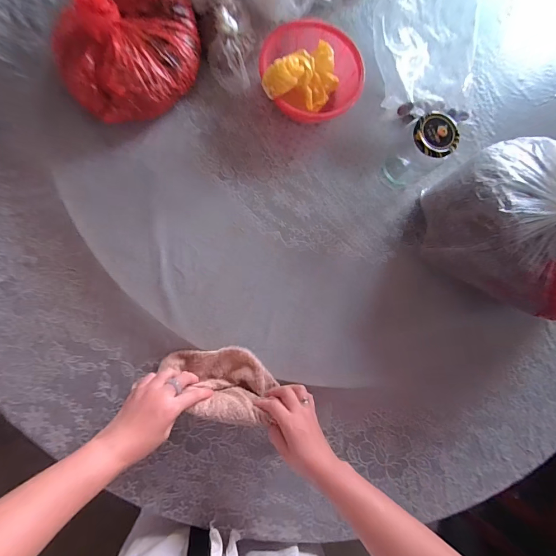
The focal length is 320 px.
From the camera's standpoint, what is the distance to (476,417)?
0.608m

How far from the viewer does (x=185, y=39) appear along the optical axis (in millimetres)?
513

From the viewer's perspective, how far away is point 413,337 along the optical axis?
591 millimetres

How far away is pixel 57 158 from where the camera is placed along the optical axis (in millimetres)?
528

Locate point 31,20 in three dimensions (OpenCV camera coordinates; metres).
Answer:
(-0.438, -0.457, 0.567)

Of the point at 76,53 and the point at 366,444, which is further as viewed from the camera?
the point at 366,444

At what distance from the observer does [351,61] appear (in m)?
0.559

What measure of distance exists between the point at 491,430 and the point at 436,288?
0.301m

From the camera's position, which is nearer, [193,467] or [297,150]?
[193,467]

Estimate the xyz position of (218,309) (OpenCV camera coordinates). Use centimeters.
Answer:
(-9.8, 5.3, 53.4)

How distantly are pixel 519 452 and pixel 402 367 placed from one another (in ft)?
0.946

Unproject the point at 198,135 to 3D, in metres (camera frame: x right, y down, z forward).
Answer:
(-0.139, -0.249, 0.560)

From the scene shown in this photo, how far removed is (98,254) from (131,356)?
6.94 inches

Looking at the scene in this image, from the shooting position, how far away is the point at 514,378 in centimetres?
62.5

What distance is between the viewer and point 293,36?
0.555m

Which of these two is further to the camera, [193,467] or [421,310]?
[421,310]

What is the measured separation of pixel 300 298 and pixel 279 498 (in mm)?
338

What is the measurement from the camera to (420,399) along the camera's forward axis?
1.941 feet

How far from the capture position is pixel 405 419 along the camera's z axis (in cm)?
58.5

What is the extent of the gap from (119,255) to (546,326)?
2.642 ft

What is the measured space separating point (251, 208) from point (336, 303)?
0.735 ft
